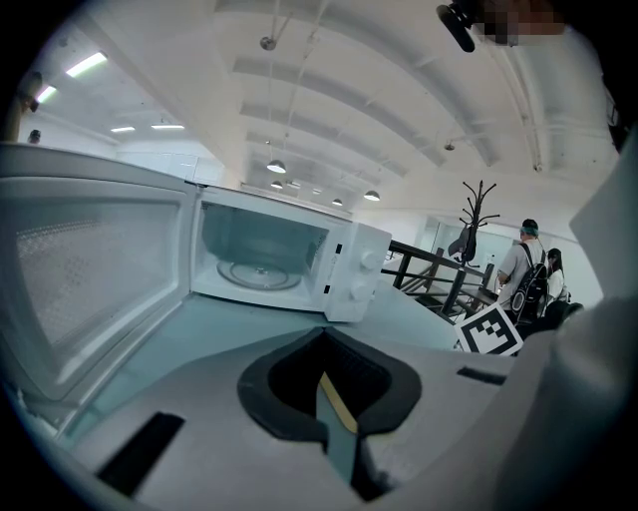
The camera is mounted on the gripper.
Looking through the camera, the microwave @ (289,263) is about 56 centimeters away.
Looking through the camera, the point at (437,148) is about 275 centimeters away.
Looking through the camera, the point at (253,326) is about 27 centimeters away.
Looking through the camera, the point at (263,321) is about 30 centimeters away.
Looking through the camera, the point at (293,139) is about 388 centimeters away.
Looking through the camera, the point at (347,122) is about 296 centimeters away.
